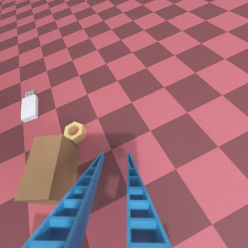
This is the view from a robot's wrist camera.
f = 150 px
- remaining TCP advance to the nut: 3.1cm
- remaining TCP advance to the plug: 6.3cm
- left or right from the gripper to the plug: left
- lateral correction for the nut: left
